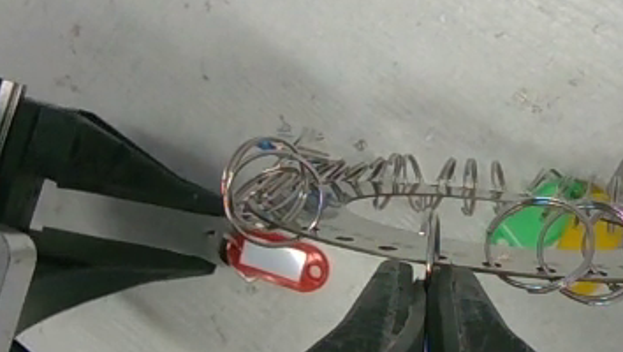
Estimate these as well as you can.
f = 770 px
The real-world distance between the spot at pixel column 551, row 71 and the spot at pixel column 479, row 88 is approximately 31 mm.
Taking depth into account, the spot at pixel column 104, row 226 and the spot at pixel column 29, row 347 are 159 mm apart.
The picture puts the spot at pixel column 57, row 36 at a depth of 396 mm.
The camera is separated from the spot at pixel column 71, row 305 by 297 mm.
